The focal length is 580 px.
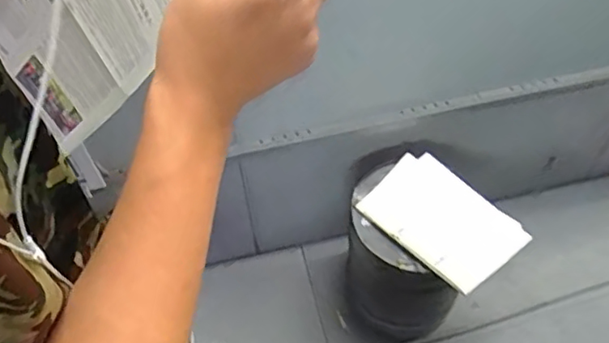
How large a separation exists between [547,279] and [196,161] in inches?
50.29

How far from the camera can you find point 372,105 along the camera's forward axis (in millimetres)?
1142

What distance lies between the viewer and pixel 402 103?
115.3 cm

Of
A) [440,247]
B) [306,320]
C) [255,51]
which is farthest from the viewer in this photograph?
[306,320]

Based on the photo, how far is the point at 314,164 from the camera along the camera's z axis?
1.222 metres

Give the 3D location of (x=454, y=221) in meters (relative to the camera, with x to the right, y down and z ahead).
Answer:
(0.287, 0.095, 1.099)

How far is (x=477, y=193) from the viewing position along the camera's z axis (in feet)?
3.747

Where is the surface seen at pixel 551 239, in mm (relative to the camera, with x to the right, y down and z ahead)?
(630, 174, 1464)

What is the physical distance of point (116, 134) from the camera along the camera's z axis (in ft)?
2.320

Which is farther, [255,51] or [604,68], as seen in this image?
[604,68]

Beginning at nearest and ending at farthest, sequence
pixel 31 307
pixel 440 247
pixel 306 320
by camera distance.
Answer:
pixel 31 307, pixel 440 247, pixel 306 320

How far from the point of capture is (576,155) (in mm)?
1491

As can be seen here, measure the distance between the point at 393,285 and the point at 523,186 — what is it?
0.621 m

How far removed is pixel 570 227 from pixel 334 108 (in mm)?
765

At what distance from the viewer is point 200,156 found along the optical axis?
334mm

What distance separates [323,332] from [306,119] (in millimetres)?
526

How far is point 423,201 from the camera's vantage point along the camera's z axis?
113.3cm

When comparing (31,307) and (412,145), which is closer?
(31,307)

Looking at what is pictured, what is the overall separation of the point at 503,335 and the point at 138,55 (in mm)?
1124

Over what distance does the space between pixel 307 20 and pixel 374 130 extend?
2.881ft

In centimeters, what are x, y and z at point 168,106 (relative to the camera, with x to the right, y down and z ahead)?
(-7.7, -3.7, 32.6)

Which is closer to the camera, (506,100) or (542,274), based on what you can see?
(506,100)

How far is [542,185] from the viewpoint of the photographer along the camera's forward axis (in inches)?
60.99
